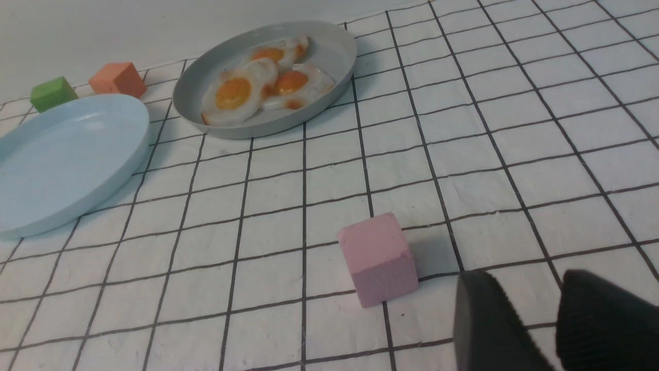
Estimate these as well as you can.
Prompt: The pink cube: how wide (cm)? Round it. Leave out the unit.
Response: 3

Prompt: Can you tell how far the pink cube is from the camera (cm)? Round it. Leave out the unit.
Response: 25

